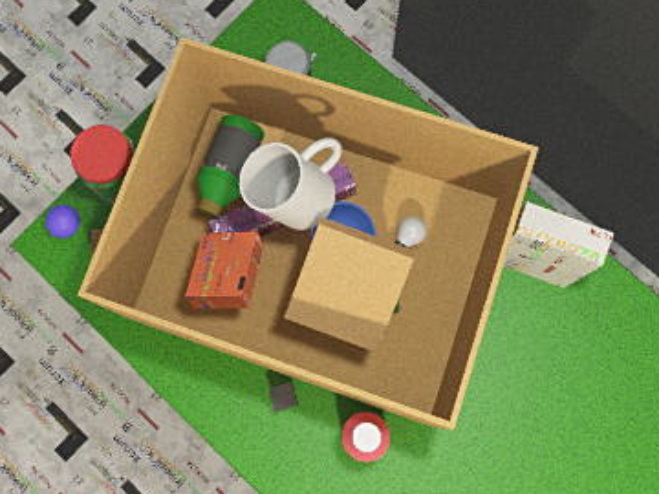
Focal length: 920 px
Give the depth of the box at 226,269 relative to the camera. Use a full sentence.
The box at 226,269 sits 1056 mm from the camera.
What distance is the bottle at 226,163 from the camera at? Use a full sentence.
The camera sees the bottle at 226,163 at a depth of 1102 mm.
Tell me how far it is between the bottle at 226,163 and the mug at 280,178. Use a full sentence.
In the real scene, the bottle at 226,163 and the mug at 280,178 are separated by 97 mm, point to point.
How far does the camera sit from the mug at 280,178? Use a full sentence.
From where the picture was taken, the mug at 280,178 is about 1039 mm away.
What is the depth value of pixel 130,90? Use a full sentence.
In this image, the depth of pixel 130,90 is roughly 2150 mm.
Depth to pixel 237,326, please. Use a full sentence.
The z-distance from the camera to pixel 237,326 is 1146 mm.
